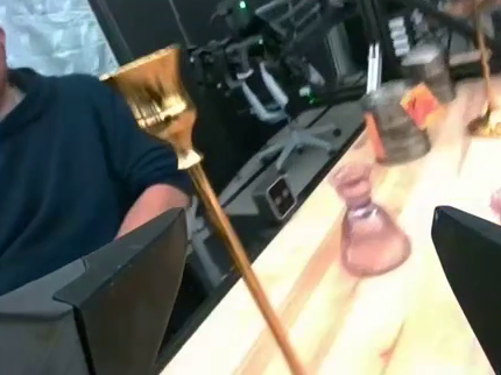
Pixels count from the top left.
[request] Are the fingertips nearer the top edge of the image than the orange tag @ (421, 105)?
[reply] No.
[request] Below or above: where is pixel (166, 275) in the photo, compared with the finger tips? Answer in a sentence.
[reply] In the photo, pixel (166, 275) is below the finger tips.
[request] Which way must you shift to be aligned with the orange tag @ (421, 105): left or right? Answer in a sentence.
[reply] To reach the orange tag @ (421, 105), the hand has to go right.
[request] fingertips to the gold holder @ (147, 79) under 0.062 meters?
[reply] No
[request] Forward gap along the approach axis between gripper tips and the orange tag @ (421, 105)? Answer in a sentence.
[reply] The orange tag @ (421, 105) lies ahead of the gripper tips, along the gripper axis, by 37 centimeters.
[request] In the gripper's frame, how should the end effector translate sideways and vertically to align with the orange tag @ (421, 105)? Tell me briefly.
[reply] Go 16 centimeters to the right and 4 centimeters down.
